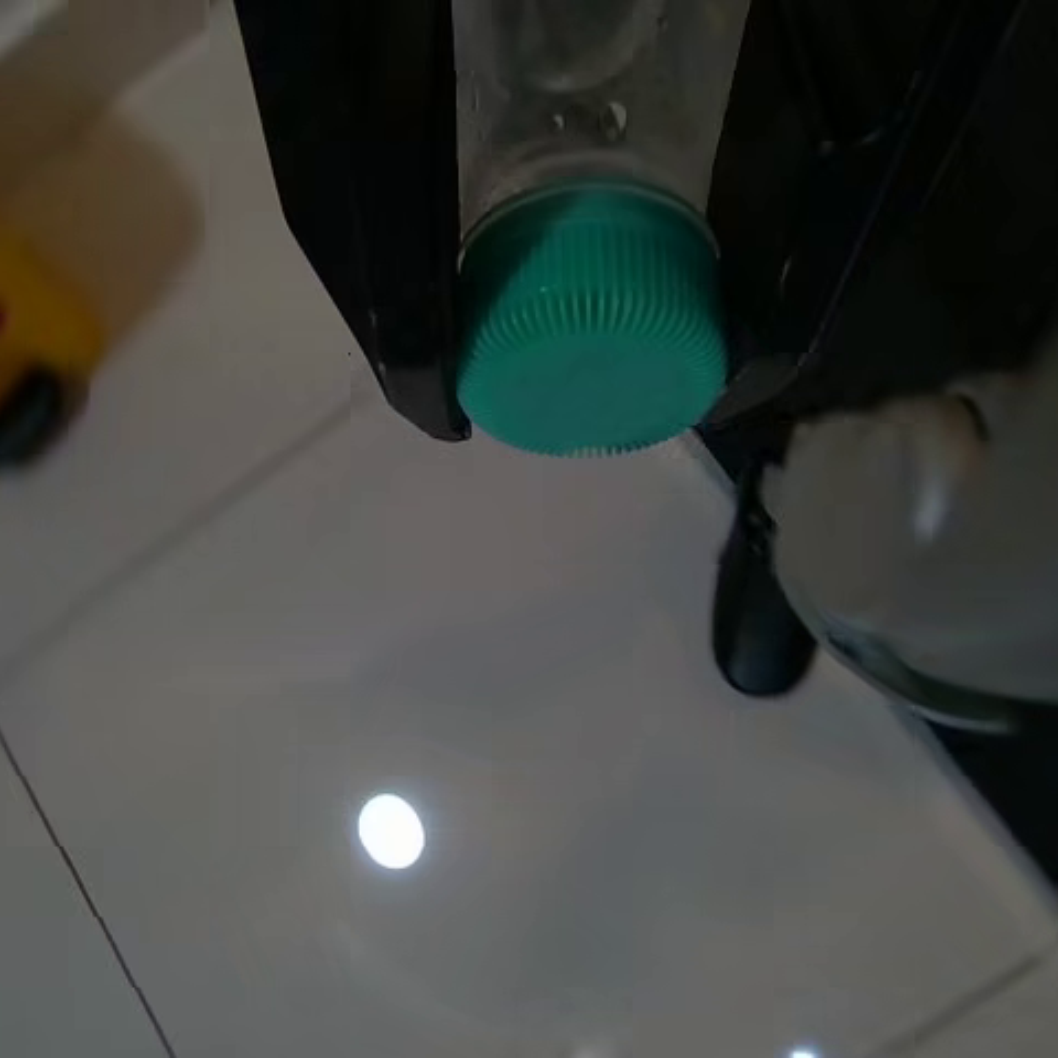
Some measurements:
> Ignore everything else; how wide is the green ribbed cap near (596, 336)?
Around 0.9 inches
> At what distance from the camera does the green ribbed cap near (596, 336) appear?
Around 3.1 inches
